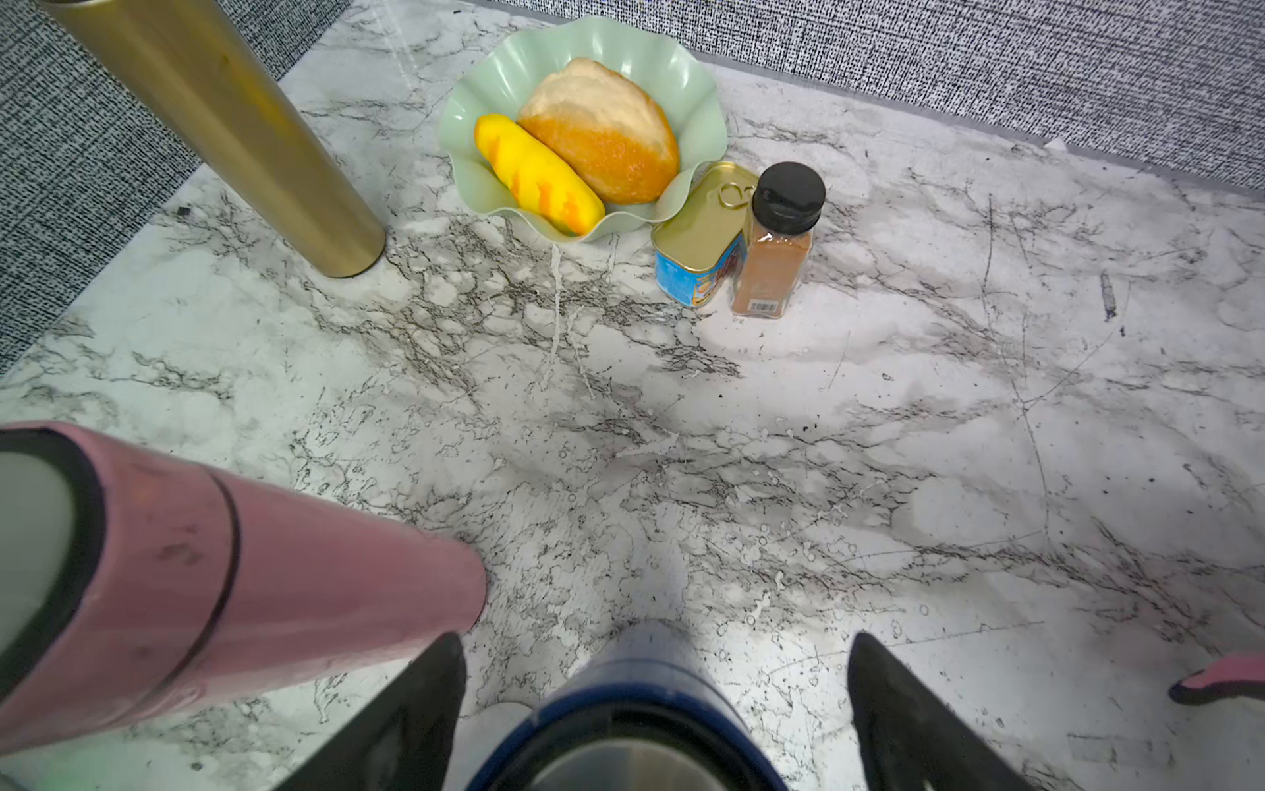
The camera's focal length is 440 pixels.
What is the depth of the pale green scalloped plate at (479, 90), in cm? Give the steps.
Physical size ≈ 21.7 cm
Edge pixels: (451, 162), (718, 95)
Apparent size = √((718 - 451)² + (162 - 95)²) = 275 px
Depth = focal length × physical size / apparent size = 440 × 21.7 / 275 = 34.7 cm
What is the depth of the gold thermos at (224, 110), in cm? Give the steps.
Physical size ≈ 6.3 cm
Edge pixels: (189, 148), (265, 67)
Apparent size = √((265 - 189)² + (148 - 67)²) = 111 px
Depth = focal length × physical size / apparent size = 440 × 6.3 / 111 = 25.0 cm
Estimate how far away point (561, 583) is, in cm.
28.6
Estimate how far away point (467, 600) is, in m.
0.26
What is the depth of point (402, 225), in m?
0.39
